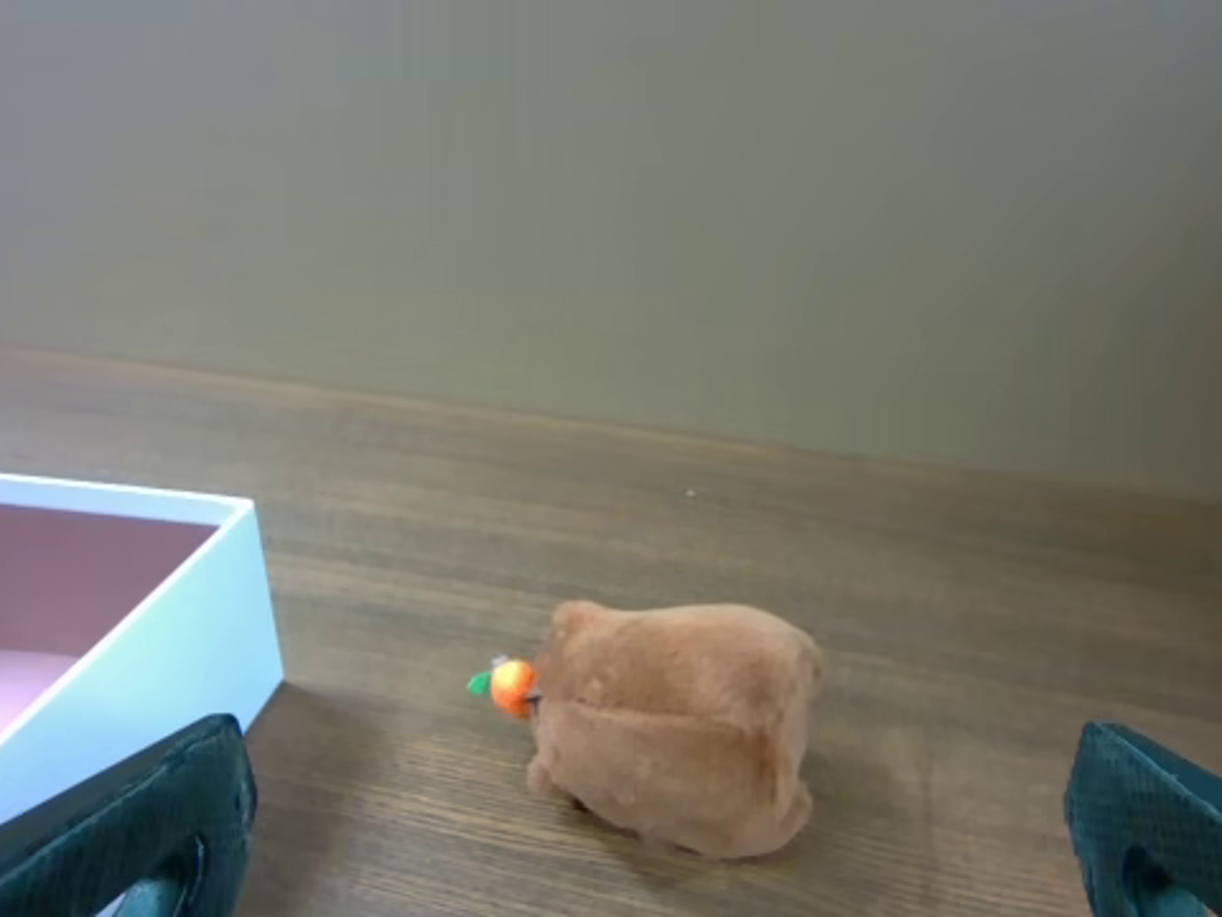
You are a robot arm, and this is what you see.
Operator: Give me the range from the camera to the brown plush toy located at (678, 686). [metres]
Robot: 0.262 m.
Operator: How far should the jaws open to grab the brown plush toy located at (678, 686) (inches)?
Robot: 3.7 in.
